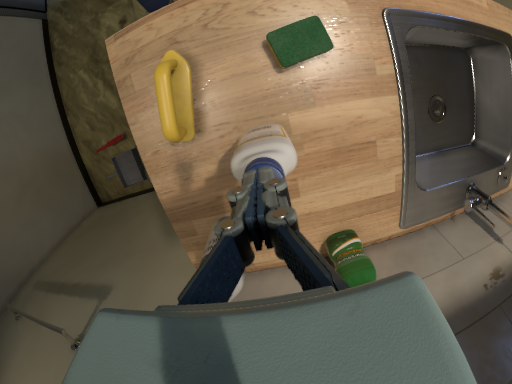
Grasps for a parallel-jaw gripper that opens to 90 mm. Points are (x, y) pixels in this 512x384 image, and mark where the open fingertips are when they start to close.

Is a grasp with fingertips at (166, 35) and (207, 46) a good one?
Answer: No

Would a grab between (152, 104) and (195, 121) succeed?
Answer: Yes

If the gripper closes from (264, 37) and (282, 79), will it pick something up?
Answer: No

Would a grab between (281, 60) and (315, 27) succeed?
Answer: No

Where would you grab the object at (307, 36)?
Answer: [[286, 22], [309, 65]]

